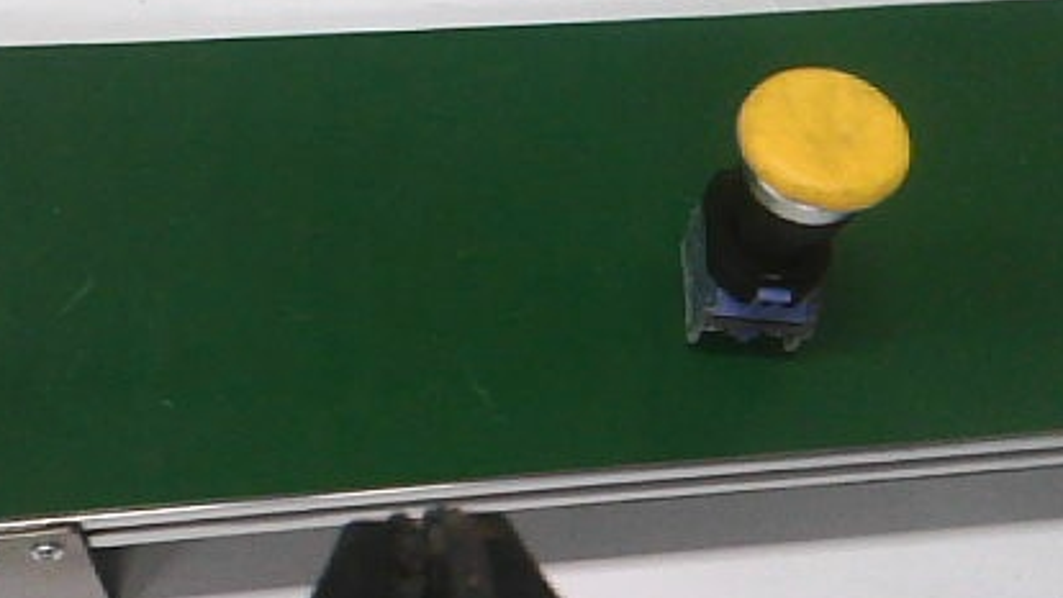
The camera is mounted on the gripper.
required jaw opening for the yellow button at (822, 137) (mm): 37
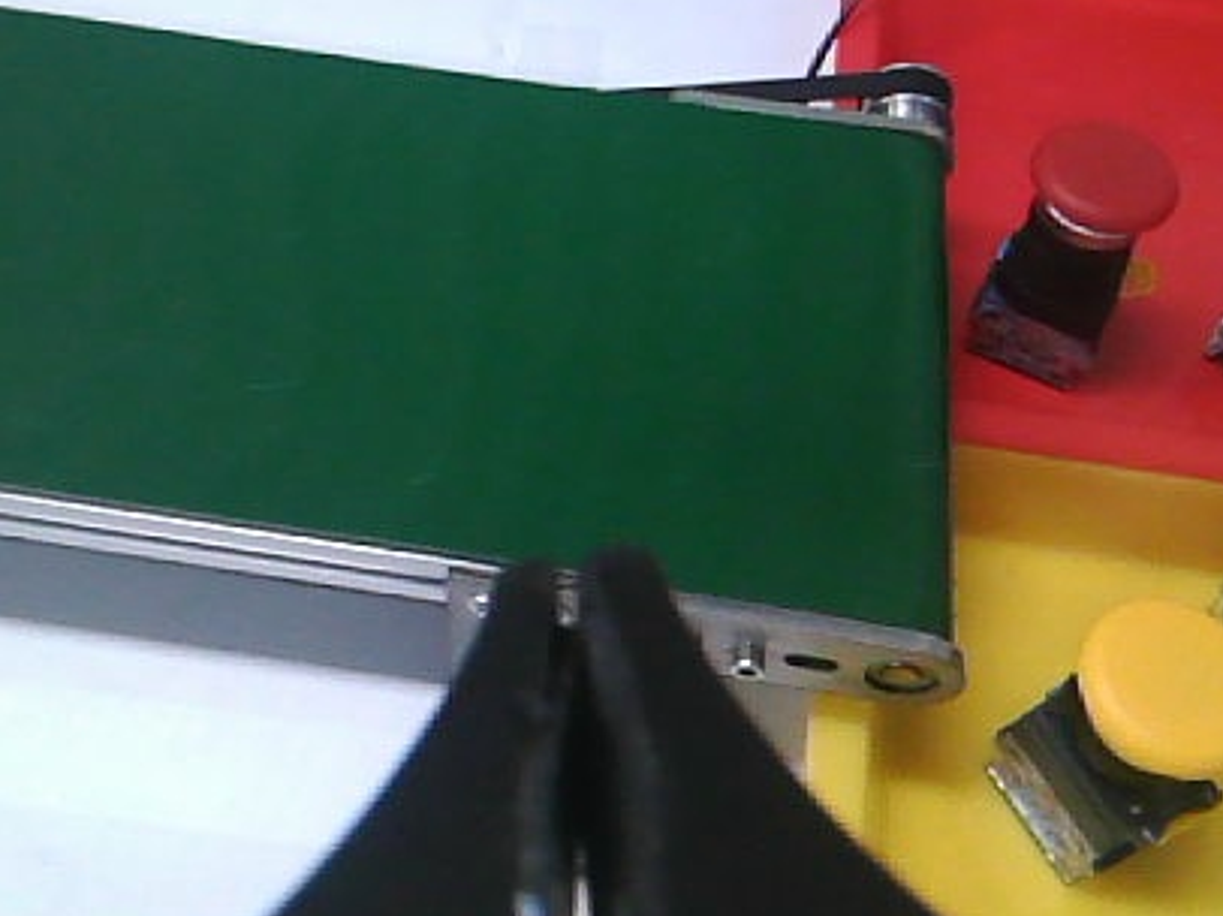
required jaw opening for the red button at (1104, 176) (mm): 36
